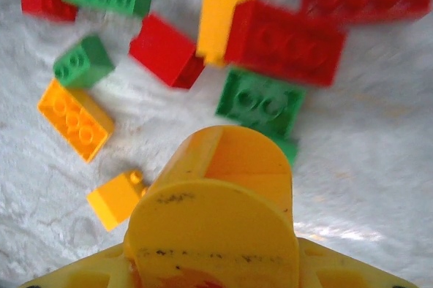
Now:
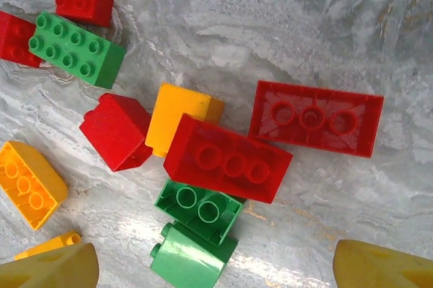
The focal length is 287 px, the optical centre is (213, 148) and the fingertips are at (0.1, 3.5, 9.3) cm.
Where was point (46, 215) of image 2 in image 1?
[97, 146]
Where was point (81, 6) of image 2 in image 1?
out of view
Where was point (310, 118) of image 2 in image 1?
out of view
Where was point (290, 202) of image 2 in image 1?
[348, 88]
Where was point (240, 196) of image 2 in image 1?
[300, 82]
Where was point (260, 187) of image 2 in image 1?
[318, 71]
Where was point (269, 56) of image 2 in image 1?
out of view
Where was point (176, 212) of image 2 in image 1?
[237, 117]
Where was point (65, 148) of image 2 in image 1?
[111, 92]
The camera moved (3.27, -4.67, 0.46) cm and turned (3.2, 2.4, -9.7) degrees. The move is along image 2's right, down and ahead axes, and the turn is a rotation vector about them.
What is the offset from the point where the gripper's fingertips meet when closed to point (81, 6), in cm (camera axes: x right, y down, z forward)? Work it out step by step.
Match in image 1: out of view, so can't triangulate
Depth by eye ≈ 19.0 cm
Right of the camera = (x - centre x) × depth / focal length = (81 - 213) × 19.0 / 287 = -8.7 cm
Down from the camera = (y - centre y) × depth / focal length = (6 - 148) × 19.0 / 287 = -9.4 cm
From the fingertips = (right, down, depth) - fingertips = (-8.7, -9.4, 19.0) - (0.1, 3.5, 9.3) = (-8.8, -12.9, 9.7) cm
If I closed now, would that point be between the fingertips? no
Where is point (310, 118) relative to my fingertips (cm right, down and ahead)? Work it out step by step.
Match in image 1: out of view, so can't triangulate
Depth by eye ≈ 15.3 cm
Right of the camera = (x - centre x) × depth / focal length = (310 - 213) × 15.3 / 287 = 5.2 cm
Down from the camera = (y - centre y) × depth / focal length = (118 - 148) × 15.3 / 287 = -1.6 cm
From the fingertips = (right, down, depth) - fingertips = (5.2, -1.6, 15.3) - (0.1, 3.5, 9.3) = (5.1, -5.1, 6.0) cm
If I closed now, would that point be between the fingertips? no
